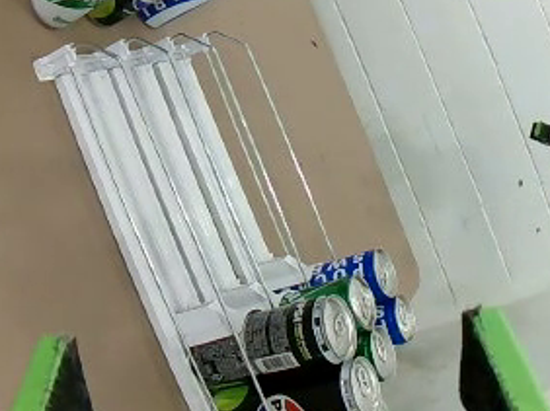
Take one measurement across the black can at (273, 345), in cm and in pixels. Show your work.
Physical size ≈ 5.0 cm
Edges: (268, 309), (278, 371)
Apparent size = √((278 - 268)² + (371 - 309)²) = 63 px
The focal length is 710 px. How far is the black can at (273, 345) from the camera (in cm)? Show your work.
Distance from the camera = focal length × physical size / apparent size = 710 × 5.0 / 63 = 56.3 cm
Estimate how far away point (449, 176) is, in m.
2.121
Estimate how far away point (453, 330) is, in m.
2.170
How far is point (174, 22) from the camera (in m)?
0.784
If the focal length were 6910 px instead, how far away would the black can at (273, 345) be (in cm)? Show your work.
Distance from the camera = focal length × physical size / apparent size = 6910 × 5.0 / 63 = 548.4 cm
